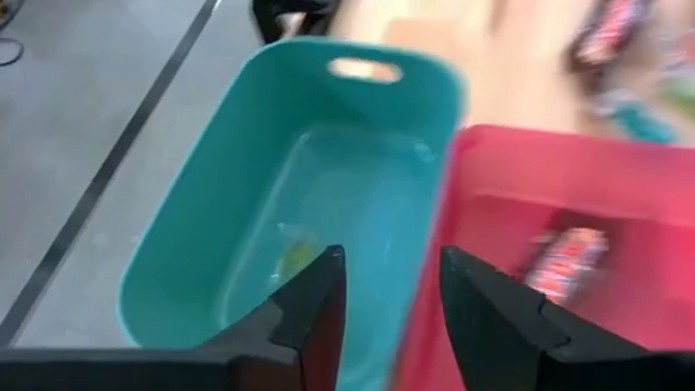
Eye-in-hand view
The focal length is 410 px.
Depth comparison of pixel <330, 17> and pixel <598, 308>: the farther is pixel <330, 17>.
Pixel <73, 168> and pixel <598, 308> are 180.2 centimetres apart.
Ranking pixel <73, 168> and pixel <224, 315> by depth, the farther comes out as pixel <73, 168>.
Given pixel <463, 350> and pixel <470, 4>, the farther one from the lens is pixel <470, 4>.
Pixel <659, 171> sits 21.4 centimetres from the camera.
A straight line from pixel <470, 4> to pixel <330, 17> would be 12.4 centimetres long.
